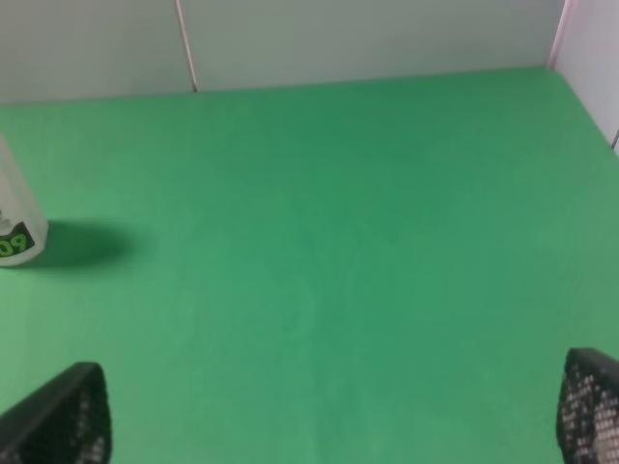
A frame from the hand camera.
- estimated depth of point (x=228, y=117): 64.0 centimeters
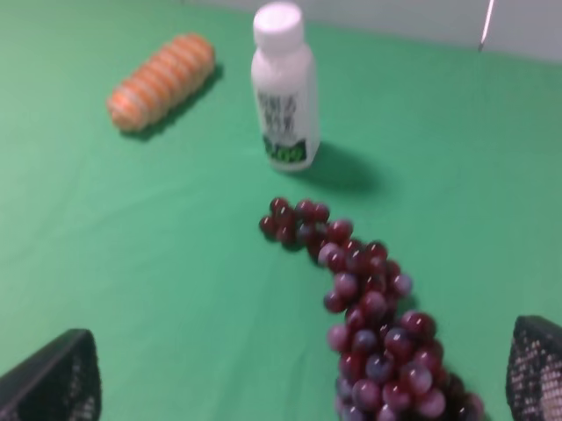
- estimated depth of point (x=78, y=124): 59.5 centimeters
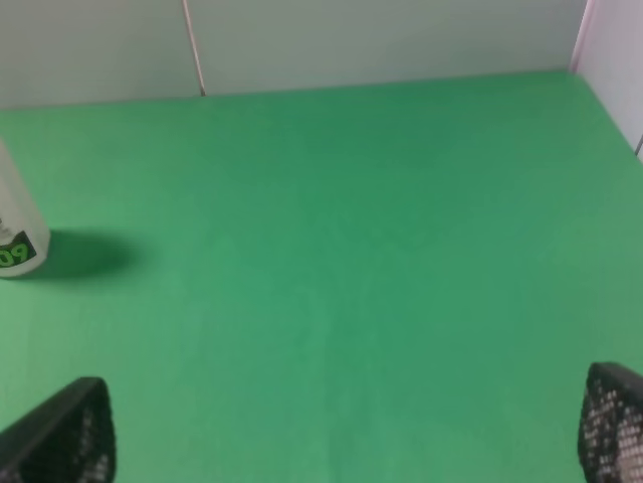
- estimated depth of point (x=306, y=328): 44.6 centimeters
